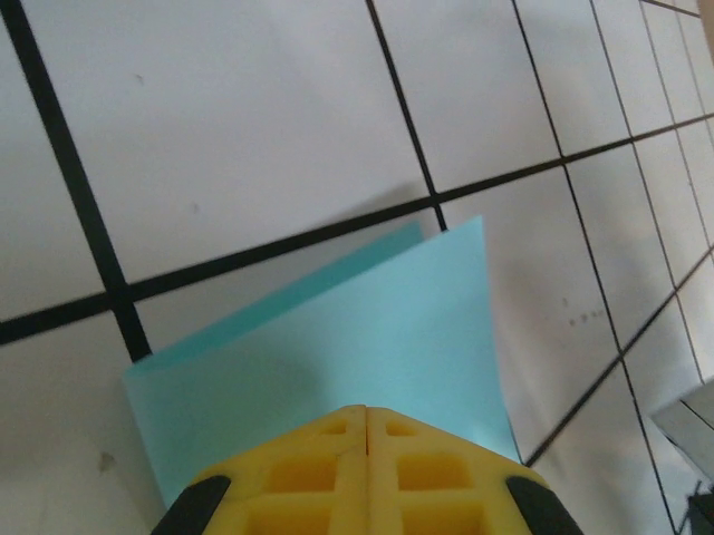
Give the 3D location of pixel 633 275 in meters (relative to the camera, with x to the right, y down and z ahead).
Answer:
(0.152, 0.003, 0.240)

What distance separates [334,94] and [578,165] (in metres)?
0.149

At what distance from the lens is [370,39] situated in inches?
5.54

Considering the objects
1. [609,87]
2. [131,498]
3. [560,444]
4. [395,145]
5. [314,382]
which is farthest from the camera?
[609,87]

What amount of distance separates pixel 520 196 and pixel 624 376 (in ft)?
0.359

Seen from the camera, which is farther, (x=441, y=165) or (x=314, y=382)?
(x=441, y=165)

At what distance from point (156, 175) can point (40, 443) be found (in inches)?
2.14

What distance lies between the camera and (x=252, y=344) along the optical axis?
0.101 m

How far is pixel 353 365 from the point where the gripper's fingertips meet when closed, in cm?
2.5

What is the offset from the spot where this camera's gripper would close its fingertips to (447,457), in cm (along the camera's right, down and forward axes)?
(1.4, -0.4, -2.2)

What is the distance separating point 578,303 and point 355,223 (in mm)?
127

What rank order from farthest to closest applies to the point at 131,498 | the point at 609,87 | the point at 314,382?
the point at 609,87 > the point at 314,382 > the point at 131,498

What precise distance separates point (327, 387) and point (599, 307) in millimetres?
159

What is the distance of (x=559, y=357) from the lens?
7.10 inches

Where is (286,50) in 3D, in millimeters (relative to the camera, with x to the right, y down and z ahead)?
(-19, -60, 119)

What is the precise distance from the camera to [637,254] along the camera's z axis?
0.817 feet

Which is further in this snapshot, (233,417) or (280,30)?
(280,30)

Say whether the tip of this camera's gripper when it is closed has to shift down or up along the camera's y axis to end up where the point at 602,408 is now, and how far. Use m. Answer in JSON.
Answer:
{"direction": "down", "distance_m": 0.028}

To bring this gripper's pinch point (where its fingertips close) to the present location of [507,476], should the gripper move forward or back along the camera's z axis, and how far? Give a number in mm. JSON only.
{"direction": "back", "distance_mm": 29}

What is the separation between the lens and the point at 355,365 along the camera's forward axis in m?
0.117

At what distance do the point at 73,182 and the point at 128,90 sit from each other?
0.93 inches

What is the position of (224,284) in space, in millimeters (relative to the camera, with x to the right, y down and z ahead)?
(-29, 3, 99)

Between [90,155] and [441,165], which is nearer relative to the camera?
[90,155]

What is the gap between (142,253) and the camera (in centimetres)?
8.9

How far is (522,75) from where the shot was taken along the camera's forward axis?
0.651ft

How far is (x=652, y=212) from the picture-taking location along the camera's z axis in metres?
0.274

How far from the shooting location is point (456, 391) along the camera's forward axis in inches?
5.50
